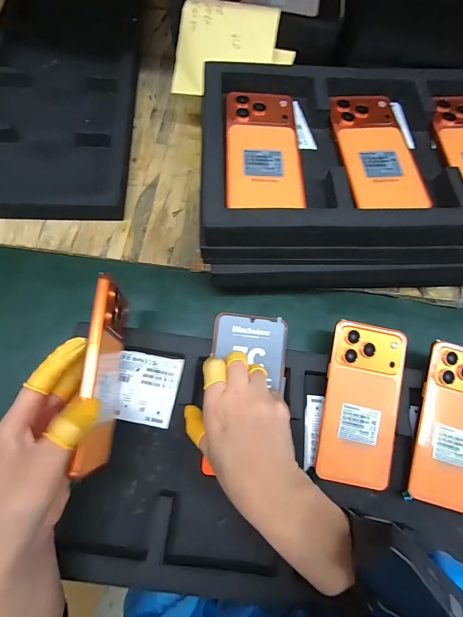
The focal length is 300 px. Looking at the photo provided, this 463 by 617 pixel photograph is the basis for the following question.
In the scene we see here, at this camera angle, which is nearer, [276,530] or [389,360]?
[276,530]

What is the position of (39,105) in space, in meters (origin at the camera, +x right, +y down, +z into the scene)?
(-0.286, -0.304, 0.444)

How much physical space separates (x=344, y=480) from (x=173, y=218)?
367mm

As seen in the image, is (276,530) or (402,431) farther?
(402,431)

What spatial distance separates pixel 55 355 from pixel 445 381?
381 mm

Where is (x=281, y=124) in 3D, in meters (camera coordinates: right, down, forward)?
(0.053, -0.198, 0.320)

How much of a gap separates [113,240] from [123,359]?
159 millimetres

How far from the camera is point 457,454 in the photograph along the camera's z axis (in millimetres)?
309

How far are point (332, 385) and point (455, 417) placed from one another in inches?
5.41

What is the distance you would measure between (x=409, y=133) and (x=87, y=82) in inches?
19.14

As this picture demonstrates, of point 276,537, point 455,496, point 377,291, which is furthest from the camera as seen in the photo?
point 377,291

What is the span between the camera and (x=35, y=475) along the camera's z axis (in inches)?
7.33

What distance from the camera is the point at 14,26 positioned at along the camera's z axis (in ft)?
1.643

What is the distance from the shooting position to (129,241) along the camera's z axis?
1.260ft

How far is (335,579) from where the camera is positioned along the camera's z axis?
0.648 ft

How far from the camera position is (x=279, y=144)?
30.8 centimetres

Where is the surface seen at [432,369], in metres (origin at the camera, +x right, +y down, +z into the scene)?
(0.218, 0.066, 0.322)

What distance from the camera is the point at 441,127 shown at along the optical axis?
13.08 inches

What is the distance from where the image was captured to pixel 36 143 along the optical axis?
0.429m

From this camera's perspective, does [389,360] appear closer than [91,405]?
No

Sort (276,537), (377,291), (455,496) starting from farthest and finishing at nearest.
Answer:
(377,291)
(455,496)
(276,537)

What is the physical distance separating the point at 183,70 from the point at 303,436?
483 millimetres

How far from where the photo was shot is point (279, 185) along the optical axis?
0.953 ft
